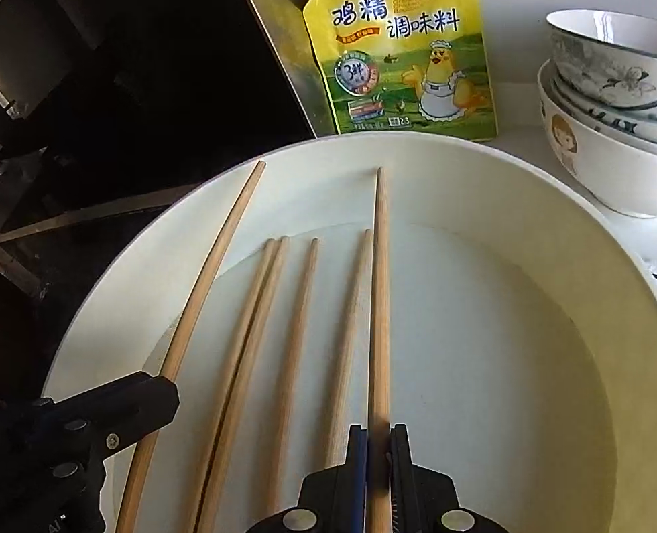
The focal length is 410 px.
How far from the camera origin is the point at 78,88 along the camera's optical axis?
1.006 feet

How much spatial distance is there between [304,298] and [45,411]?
139 millimetres

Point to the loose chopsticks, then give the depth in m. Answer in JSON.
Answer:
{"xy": [294, 357], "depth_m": 0.198}

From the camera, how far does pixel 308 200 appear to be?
234mm

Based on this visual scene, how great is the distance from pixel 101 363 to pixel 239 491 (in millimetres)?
116

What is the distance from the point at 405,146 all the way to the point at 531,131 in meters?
0.153

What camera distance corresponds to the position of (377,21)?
10.30 inches

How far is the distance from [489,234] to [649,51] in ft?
0.543

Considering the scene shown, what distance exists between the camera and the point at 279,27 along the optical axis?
0.806 ft

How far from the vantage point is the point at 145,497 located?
181 mm

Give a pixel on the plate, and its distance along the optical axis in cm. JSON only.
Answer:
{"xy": [607, 358], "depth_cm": 13.6}

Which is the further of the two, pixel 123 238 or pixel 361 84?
pixel 123 238

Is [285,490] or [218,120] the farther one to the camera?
[218,120]

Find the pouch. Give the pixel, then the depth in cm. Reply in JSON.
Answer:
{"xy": [406, 36], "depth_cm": 26.4}

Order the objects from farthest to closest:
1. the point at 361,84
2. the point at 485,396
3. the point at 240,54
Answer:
the point at 361,84 > the point at 240,54 > the point at 485,396

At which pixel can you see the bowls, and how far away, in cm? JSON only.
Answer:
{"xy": [648, 104], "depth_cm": 13.3}

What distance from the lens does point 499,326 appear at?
0.174m

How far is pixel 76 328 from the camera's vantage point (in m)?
0.202

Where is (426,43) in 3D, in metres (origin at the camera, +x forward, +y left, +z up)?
(0.259, -0.063, 0.163)

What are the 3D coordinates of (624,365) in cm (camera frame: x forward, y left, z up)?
(12.2, -11.1, -3.3)

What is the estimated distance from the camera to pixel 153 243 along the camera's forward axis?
0.228 meters
